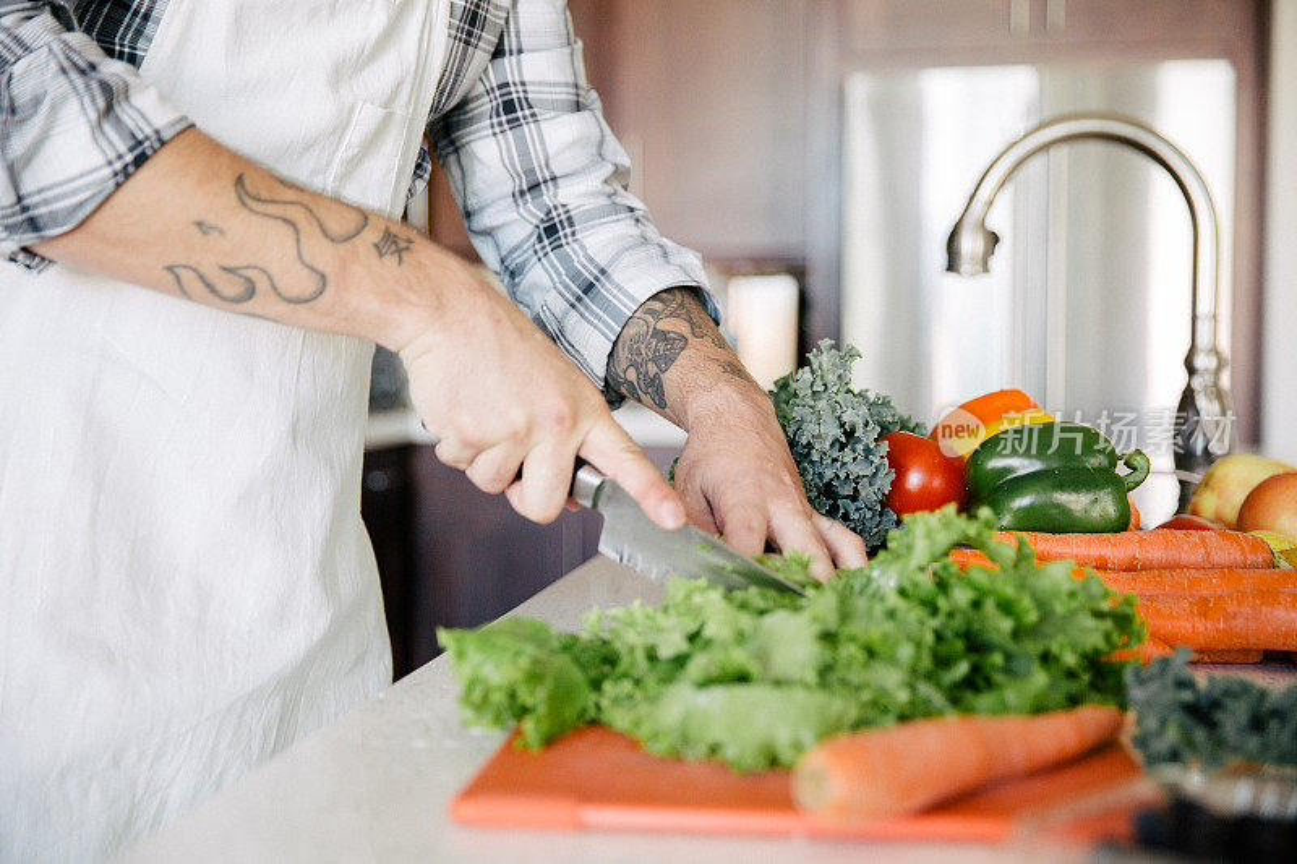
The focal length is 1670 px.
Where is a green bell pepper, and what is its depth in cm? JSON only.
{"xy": [1054, 479], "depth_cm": 118.4}
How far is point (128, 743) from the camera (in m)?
0.967
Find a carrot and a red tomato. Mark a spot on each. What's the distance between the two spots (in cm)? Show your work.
Carrot: pixel (939, 757), depth: about 72.0 cm
Red tomato: pixel (923, 475), depth: about 125.6 cm
Difference in the image plane: about 13.5 cm
Depth difference = 125.6 - 72.0 = 53.6 cm
Distance = sqrt(difference in the image plane^2 + depth difference^2) = sqrt(13.5^2 + 53.6^2) = 55.3 cm
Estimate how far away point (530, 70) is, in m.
1.221
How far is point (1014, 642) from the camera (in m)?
0.811
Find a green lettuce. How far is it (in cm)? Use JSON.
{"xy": [809, 654], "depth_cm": 75.8}
